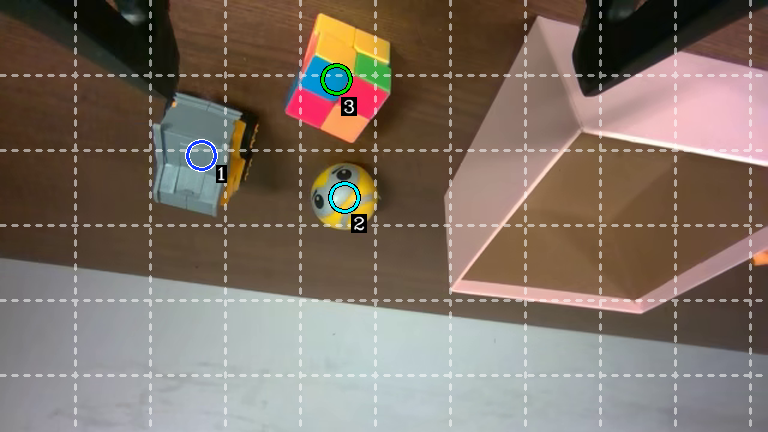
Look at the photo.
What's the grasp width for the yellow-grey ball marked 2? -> Maybe 0.058 m.
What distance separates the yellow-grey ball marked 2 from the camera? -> The depth is 0.321 m.
